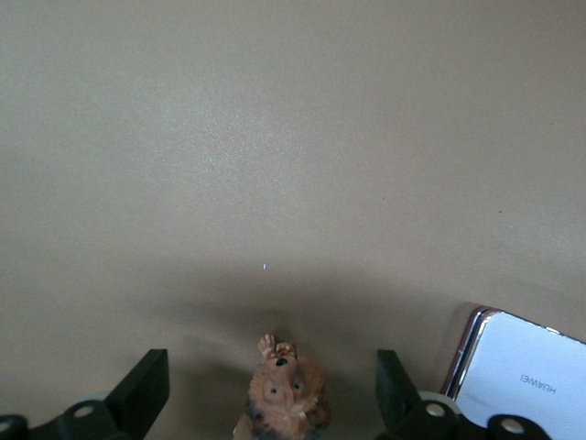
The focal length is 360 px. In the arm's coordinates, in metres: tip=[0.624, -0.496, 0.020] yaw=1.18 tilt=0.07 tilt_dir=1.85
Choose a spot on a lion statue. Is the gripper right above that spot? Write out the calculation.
Lion statue: at (279, 390)
Where the gripper would land: (273, 358)
Gap right in the picture ≈ 0.003 m
Gap up in the picture ≈ 0.006 m (measured in the arm's xy plane; from this camera angle, the point appears below the landing spot)
Picture right, in the arm's axes = (cos(yaw), sin(yaw)) = (cos(1.18), sin(1.18)) = (0.381, 0.925)
Picture up, in the arm's axes = (-sin(yaw), cos(yaw)) = (-0.925, 0.381)
Move = gap right × picture right + gap up × picture up = 0.003 × (0.381, 0.925) + 0.006 × (-0.925, 0.381) = (-0.004, 0.005) m
New position = tip + move = (0.624, -0.496) + (-0.004, 0.005) = (0.620, -0.491) m
Length of the move = √((-0.004)² + 0.005²) = 0.006 m
Lined up (within 0.02 m)? 0.006 < 0.02, so yes
